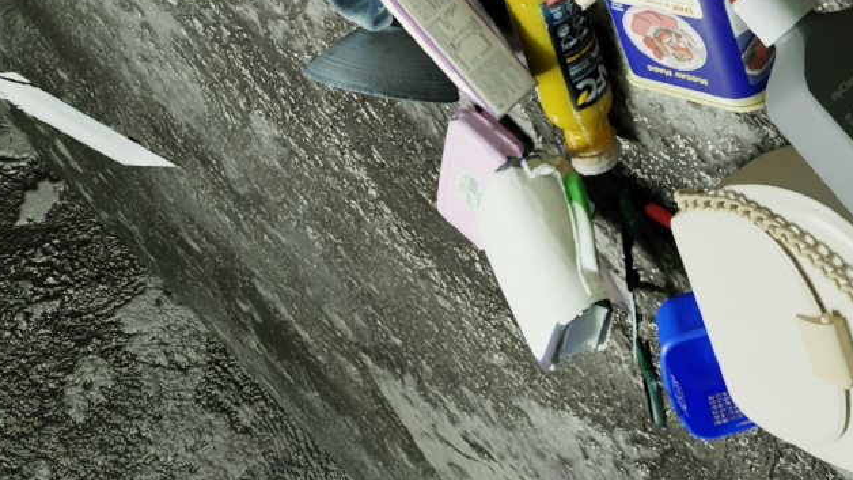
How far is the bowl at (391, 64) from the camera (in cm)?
108.5
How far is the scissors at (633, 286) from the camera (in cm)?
100.9
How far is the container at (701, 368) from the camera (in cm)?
96.1
